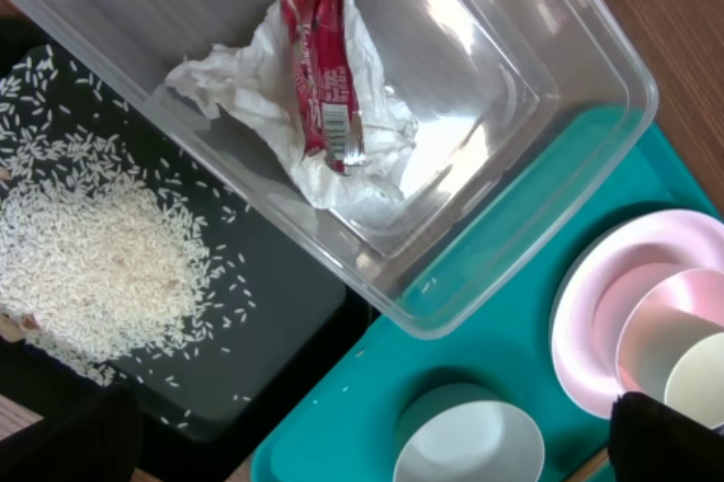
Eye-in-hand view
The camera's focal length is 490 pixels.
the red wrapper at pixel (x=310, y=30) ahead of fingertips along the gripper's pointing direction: 9 in.
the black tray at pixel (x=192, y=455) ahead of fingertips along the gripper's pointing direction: 7 in.
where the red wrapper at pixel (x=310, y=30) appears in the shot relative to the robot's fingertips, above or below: Above.
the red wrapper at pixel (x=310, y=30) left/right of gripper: Left.
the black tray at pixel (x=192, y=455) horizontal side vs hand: Left.
